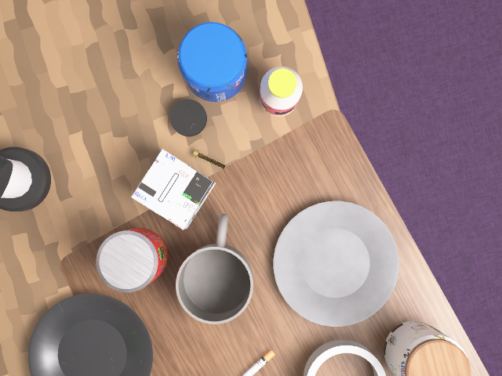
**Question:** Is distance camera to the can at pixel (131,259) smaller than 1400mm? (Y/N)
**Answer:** Y

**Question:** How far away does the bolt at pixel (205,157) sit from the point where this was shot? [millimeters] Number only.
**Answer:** 1100

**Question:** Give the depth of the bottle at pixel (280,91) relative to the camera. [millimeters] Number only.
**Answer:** 979

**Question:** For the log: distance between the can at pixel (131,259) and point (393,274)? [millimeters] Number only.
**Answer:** 313

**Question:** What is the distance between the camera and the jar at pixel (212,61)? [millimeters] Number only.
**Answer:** 985

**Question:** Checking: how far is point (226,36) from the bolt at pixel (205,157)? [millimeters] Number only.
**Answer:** 172

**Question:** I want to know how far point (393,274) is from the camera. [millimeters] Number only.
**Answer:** 1088

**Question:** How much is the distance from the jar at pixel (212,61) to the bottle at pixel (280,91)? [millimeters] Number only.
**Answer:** 79

